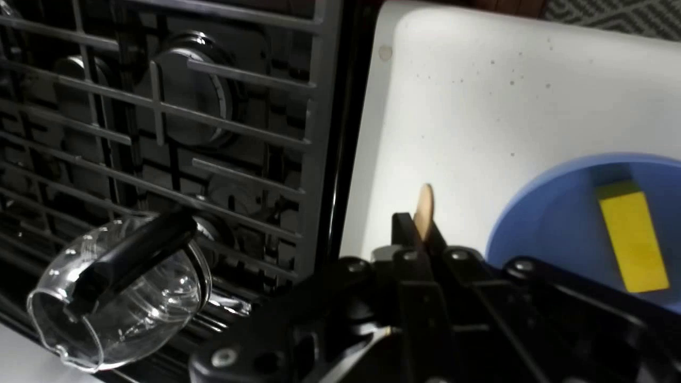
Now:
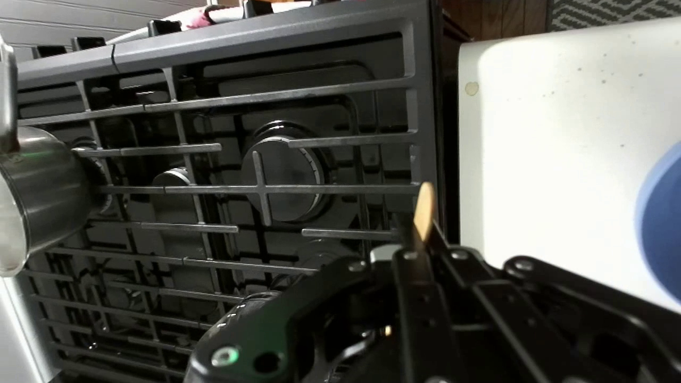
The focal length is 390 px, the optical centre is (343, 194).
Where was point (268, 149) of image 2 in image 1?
[174, 62]
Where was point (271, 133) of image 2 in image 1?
[186, 44]
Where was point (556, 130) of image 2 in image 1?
[456, 120]
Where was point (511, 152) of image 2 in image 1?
[409, 131]
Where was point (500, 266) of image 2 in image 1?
[378, 239]
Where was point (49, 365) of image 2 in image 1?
out of view
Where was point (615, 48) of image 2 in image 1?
[532, 49]
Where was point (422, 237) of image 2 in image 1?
on the gripper
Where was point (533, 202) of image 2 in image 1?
[419, 187]
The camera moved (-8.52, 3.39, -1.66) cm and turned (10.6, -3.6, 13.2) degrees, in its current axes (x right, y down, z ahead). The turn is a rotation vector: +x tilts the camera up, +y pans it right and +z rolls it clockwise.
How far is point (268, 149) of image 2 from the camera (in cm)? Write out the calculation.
In image 1: (174, 62)
Lens distortion: small
Corrected for the turn = (174, 62) rotated by (-10.6, 3.6, -13.2) degrees = (191, 176)
Shift in x = 191 - 268 = -77 px
Pixels from centre = 191 - 343 = -152 px
Depth = (focal length * move right - pixels from centre * move ahead) / shift = (390 * (-8.52) - (-152) * (-1.66)) / (-77) = (-3322.8 - 252.32) / (-77) = -3575.12 / (-77) = 46.4 cm
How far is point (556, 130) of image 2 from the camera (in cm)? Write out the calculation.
In image 1: (456, 120)
Lens distortion: small
Corrected for the turn = (456, 120) rotated by (-10.6, 3.6, -13.2) degrees = (468, 165)
Shift in x = 468 - 556 = -88 px
Pixels from centre = 468 - 343 = 125 px
Depth = (focal length * move right - pixels from centre * move ahead) / shift = (390 * (-8.52) - 125 * (-1.66)) / (-88) = (-3322.8 - (-207.5)) / (-88) = -3115.3 / (-88) = 35.4 cm
